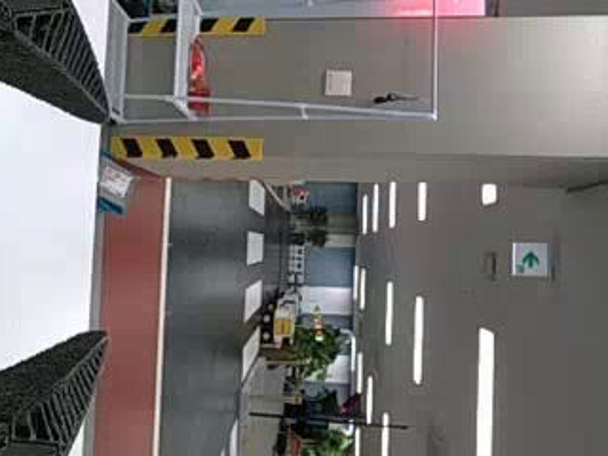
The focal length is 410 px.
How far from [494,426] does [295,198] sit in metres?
9.776

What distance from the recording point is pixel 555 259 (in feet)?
9.382

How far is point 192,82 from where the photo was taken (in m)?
1.807

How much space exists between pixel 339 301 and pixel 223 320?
26.214 ft

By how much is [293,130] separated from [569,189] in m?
1.834

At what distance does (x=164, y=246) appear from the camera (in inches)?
116.92

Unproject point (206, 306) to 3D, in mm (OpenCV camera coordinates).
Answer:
(-1022, 821, 4220)

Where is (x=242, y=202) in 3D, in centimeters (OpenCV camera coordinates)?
(-91.9, -37.8, 602.7)

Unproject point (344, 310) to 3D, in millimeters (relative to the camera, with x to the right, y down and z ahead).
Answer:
(1216, 2520, 12694)

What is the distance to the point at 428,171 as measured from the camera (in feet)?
7.800

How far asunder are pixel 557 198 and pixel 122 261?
2.824 metres

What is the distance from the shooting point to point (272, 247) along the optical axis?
9.983 meters

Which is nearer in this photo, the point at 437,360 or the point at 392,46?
the point at 392,46

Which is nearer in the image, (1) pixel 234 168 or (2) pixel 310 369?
(1) pixel 234 168

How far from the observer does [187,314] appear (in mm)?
3602

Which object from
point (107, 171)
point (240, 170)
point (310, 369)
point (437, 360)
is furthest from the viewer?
point (310, 369)

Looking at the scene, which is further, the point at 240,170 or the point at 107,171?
the point at 240,170

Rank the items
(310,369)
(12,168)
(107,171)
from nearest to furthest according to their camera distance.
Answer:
(12,168) → (107,171) → (310,369)

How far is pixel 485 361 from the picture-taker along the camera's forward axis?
12.707ft

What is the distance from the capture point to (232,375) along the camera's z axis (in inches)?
222.87

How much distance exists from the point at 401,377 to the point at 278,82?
640.6 cm

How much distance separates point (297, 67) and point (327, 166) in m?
0.531

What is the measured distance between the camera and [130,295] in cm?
244.3
